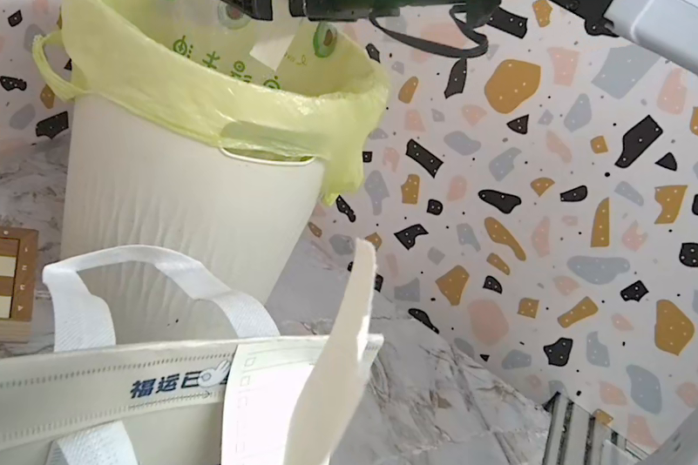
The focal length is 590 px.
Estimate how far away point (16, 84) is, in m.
0.746
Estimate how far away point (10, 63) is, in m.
0.721
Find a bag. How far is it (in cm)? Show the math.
Location: (124, 42)
Opposite edges: (62, 6), (372, 129)
Span in pixels = √((372 − 62)² + (129 − 6)²) = 334 px
Physical span ≈ 25.5 cm
Distance = focal length × physical span / span in pixels = 590 × 25.5 / 334 = 45.0 cm
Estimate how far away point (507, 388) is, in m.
0.724
